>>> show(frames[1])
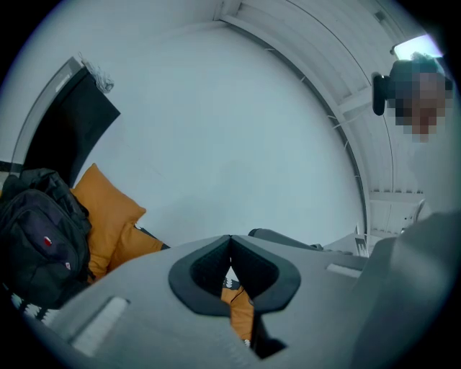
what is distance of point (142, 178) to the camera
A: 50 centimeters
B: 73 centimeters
A

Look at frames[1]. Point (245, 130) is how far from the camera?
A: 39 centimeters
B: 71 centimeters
B

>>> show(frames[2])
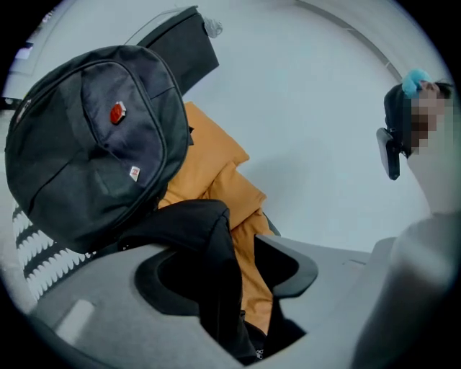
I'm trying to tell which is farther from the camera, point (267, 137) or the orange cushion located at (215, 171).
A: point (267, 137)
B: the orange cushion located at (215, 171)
A

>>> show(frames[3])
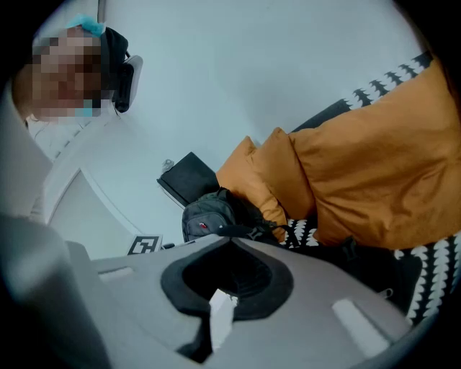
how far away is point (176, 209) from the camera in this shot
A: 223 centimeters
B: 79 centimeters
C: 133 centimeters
C

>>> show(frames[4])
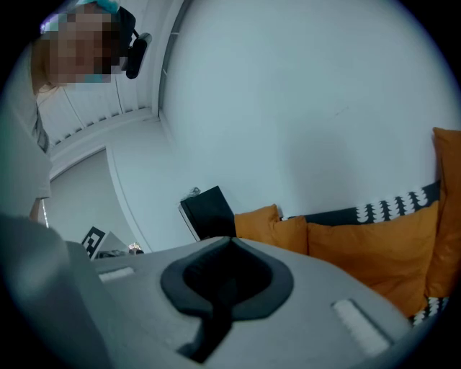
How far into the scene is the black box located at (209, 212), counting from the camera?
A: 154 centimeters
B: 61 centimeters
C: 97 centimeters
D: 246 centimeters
C

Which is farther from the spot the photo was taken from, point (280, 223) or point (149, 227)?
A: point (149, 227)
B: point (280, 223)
A

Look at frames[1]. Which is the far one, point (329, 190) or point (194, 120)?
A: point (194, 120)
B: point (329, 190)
B

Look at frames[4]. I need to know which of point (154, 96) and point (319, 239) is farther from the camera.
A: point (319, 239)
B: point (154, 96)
B

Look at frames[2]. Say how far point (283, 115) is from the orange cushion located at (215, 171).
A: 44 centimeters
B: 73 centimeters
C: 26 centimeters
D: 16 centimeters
A

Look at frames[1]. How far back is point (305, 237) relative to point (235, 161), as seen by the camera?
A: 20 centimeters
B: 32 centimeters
A

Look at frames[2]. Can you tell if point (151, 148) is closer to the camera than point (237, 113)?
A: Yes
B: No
A

